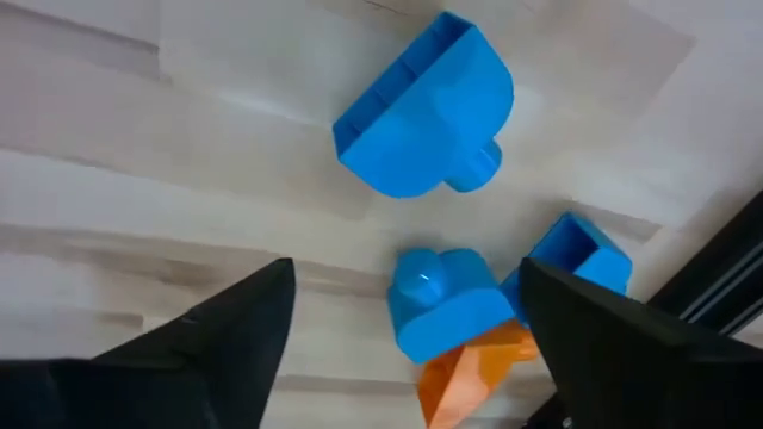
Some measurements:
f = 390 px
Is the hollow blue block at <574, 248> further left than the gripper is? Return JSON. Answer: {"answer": false}
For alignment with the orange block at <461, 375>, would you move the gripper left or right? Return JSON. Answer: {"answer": "right"}
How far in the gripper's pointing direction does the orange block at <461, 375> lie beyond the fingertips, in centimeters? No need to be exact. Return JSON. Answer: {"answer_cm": 9}
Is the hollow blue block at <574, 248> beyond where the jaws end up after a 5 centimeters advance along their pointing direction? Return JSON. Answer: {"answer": true}
